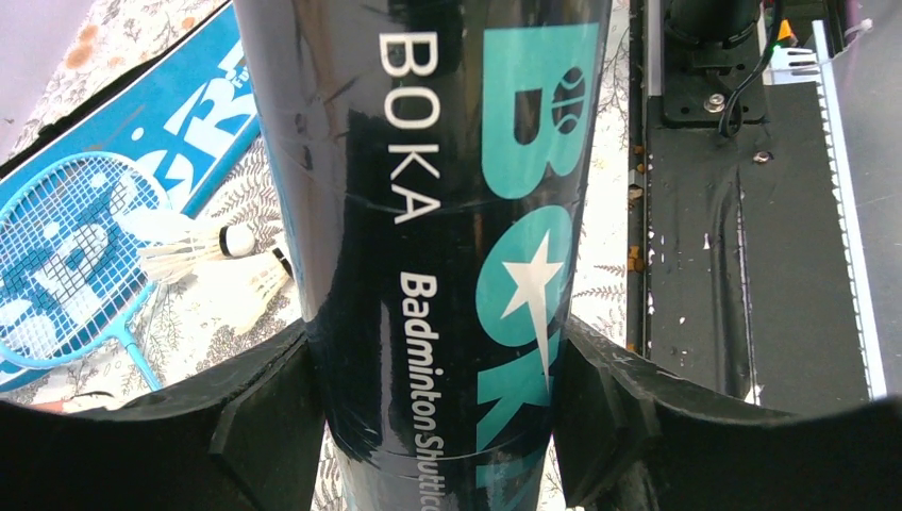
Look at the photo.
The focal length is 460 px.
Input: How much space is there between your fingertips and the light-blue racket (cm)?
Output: 43.5 cm.
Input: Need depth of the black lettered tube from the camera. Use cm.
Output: 6.4 cm.
